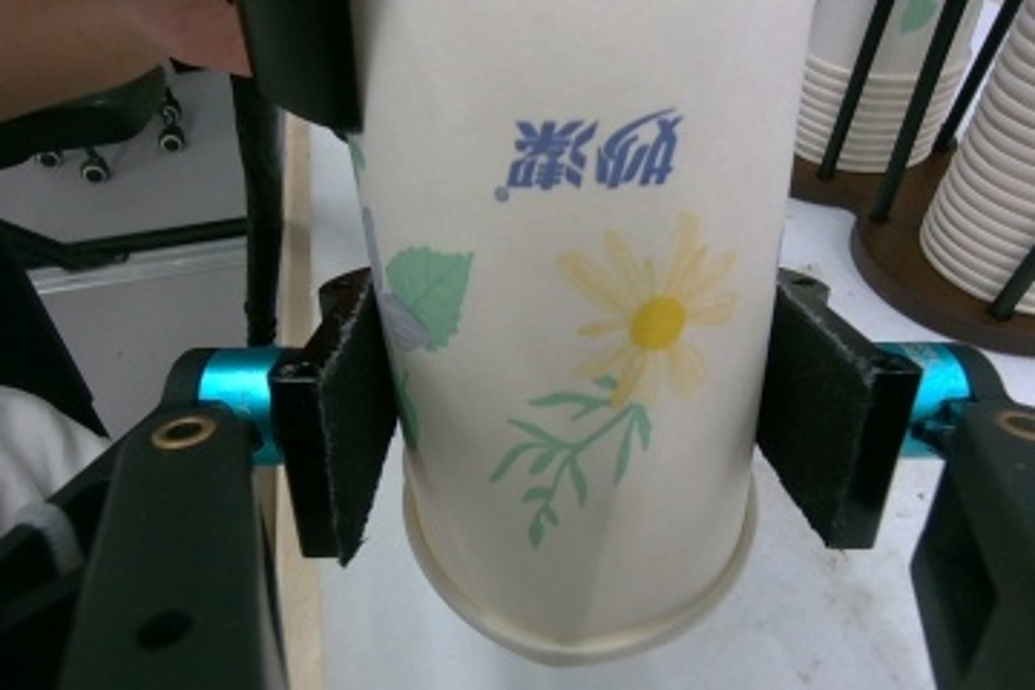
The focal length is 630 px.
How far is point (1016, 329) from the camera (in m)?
0.22
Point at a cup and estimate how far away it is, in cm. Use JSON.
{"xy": [573, 142], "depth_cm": 6.4}
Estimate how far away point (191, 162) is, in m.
1.67
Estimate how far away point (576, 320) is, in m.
0.07
